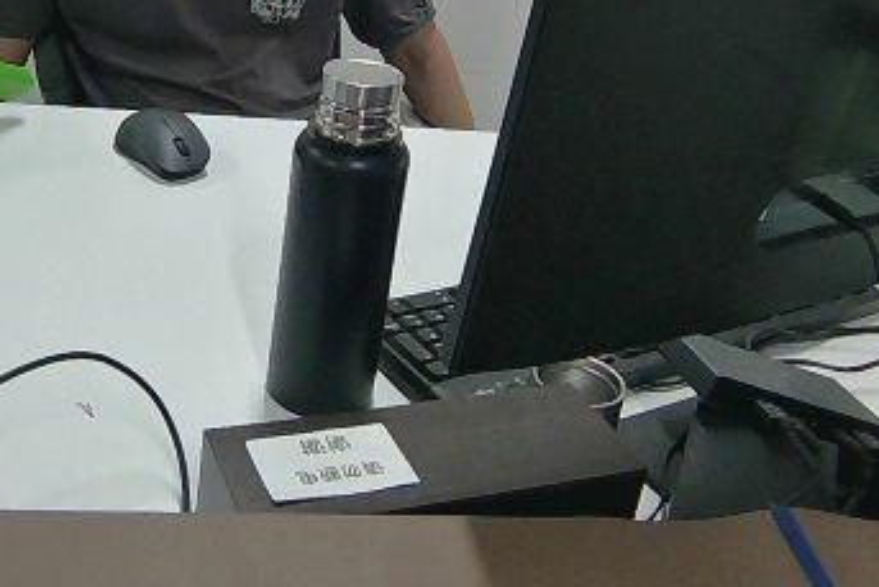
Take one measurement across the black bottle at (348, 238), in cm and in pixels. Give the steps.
Physical size ≈ 6.6 cm
Edge pixels: (285, 229), (394, 246)
Apparent size = √((394 - 285)² + (246 - 229)²) = 110 px
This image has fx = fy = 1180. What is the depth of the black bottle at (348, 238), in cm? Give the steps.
Depth = focal length × physical size / apparent size = 1180 × 6.6 / 110 = 70.8 cm
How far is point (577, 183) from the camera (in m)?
0.547
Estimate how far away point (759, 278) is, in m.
0.649
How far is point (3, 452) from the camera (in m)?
0.694
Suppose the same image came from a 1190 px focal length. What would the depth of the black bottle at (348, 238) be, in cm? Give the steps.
Depth = focal length × physical size / apparent size = 1190 × 6.6 / 110 = 71.4 cm
